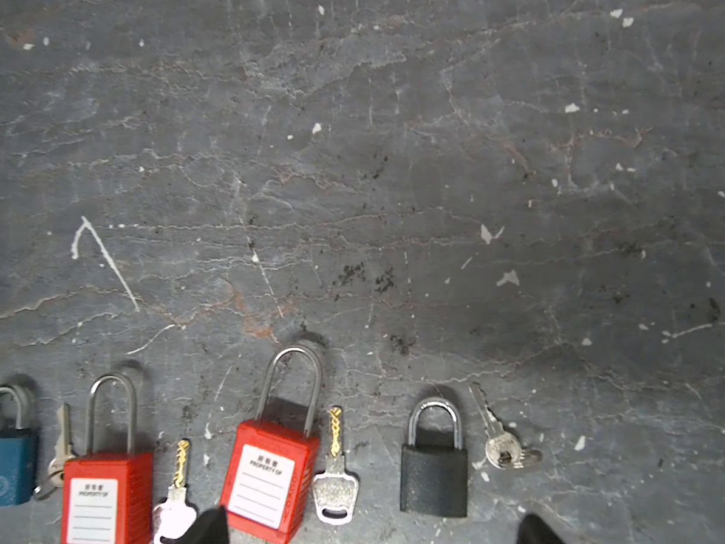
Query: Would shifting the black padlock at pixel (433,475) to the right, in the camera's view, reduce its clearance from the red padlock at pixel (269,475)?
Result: No
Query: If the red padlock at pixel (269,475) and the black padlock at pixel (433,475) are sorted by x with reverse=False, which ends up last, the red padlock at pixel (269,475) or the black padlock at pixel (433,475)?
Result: The black padlock
